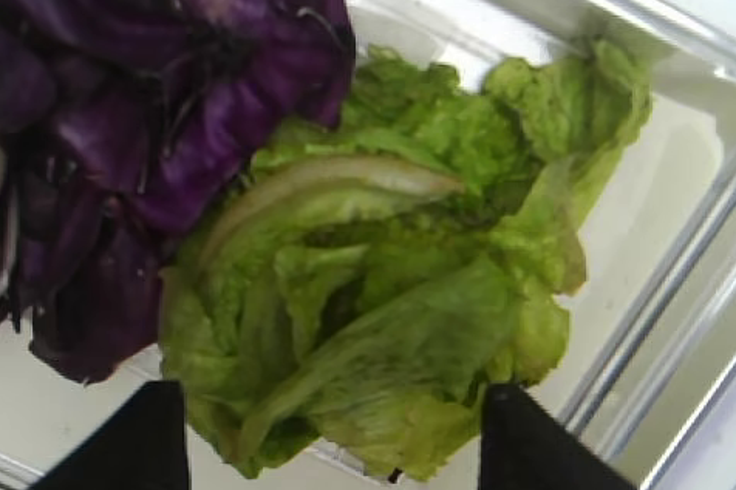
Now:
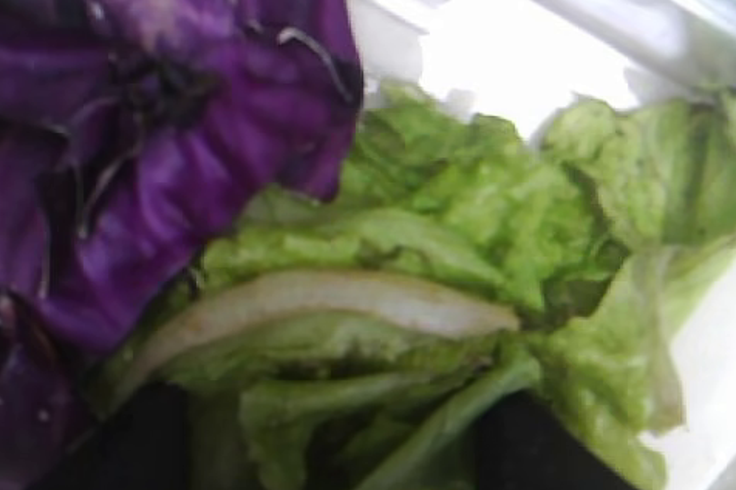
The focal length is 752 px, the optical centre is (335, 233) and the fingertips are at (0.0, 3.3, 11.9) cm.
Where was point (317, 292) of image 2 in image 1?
[330, 168]
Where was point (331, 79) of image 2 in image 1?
[332, 39]
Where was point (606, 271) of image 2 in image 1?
[527, 174]
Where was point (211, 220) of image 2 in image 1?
[253, 141]
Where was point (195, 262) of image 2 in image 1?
[243, 169]
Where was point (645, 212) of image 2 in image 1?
[554, 135]
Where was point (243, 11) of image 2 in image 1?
out of view
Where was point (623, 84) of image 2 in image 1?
[537, 48]
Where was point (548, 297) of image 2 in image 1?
[488, 198]
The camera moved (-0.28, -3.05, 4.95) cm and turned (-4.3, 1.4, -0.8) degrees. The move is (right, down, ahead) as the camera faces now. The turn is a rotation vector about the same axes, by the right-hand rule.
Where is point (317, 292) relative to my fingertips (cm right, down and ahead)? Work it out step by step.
Match in image 1: (330, 168)
Lens distortion: small
Without the rotation = (330, 168) rotated by (4.3, -1.4, 0.8) degrees = (313, 110)
Parallax in y = 110 - 292 = -182 px
Pixels from centre = 110 - 233 = -123 px
Depth = (focal length * move down - pixels from centre * move ahead) / parallax = (752 * (-3.05) - (-123) * 4.95) / (-182) = (-2293.6 - (-608.85)) / (-182) = -1684.75 / (-182) = 9.3 cm
Right of the camera = (x - centre x) * depth / focal length = (317 - 335) * 9.3 / 752 = -0.2 cm
Down from the camera = (y - centre y) * depth / focal length = (292 - 233) * 9.3 / 752 = 0.7 cm
From the fingertips = (right, down, depth) - fingertips = (-0.2, 0.7, 9.3) - (0.0, 3.3, 11.9) = (-0.2, -2.6, -2.6) cm
Between the fingers? no
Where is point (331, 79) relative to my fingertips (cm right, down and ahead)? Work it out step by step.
Match in image 1: (332, 39)
Lens distortion: small
Without the rotation = (332, 39) rotated by (4.3, -1.4, 0.8) degrees = (317, -23)
Parallax in y = -23 - 79 = -102 px
Pixels from centre = -23 - 233 = -256 px
Depth = (focal length * move down - pixels from centre * move ahead) / parallax = (752 * (-3.05) - (-256) * 4.95) / (-102) = (-2293.6 - (-1267.2)) / (-102) = -1026.4 / (-102) = 10.1 cm
Right of the camera = (x - centre x) * depth / focal length = (331 - 335) * 10.1 / 752 = -0.1 cm
Down from the camera = (y - centre y) * depth / focal length = (79 - 233) * 10.1 / 752 = -2.1 cm
From the fingertips = (right, down, depth) - fingertips = (-0.1, -2.1, 10.1) - (0.0, 3.3, 11.9) = (-0.1, -5.4, -1.8) cm
Between the fingers? no
